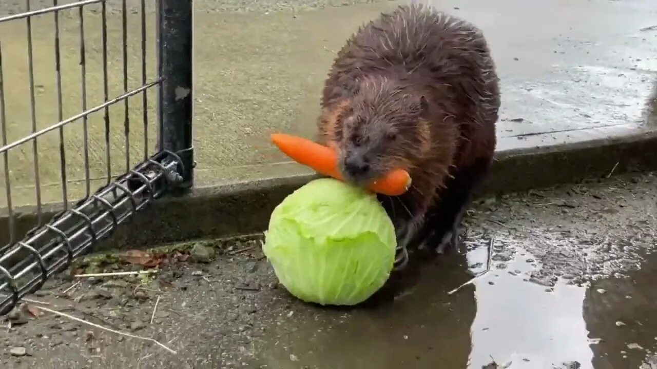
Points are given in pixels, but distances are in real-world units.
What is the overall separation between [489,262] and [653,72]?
2.54 meters

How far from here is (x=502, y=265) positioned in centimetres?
250

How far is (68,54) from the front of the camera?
394 cm

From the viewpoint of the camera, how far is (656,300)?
2.35m

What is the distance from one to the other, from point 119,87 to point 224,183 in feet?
3.78

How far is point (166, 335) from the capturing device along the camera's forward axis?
1994 millimetres

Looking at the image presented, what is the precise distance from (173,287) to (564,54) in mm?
3383

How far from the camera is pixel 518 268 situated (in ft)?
8.13

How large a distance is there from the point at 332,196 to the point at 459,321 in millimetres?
545

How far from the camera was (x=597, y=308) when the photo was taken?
90.0 inches

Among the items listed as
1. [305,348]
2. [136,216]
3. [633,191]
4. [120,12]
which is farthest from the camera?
[120,12]

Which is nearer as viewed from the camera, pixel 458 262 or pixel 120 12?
pixel 458 262

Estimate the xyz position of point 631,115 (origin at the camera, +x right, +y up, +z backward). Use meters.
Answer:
(1.49, 0.34, -3.59)

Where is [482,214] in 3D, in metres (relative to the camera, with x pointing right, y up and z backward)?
(0.61, -0.12, -2.88)

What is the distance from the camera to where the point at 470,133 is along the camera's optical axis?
97.5 inches

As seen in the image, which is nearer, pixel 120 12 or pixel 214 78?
pixel 214 78

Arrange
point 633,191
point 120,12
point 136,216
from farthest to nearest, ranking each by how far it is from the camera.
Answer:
point 120,12 → point 633,191 → point 136,216

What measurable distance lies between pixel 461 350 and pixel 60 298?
1.16 m

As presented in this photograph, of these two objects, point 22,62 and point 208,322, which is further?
point 22,62

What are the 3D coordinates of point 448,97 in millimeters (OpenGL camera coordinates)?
(384, 279, -2338)

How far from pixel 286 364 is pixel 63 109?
5.77 ft

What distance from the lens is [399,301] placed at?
88.7 inches

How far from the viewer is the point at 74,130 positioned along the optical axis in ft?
9.55
